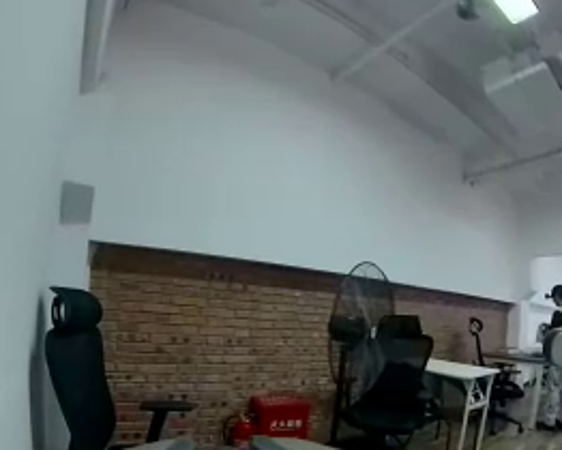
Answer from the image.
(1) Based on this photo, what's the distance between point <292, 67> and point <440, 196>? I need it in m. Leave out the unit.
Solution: 1.933
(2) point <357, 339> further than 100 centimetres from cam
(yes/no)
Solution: yes
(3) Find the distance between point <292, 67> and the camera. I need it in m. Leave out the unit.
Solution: 2.437
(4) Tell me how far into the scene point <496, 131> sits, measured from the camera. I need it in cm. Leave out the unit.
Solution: 345.2
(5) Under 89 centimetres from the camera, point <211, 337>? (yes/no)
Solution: no
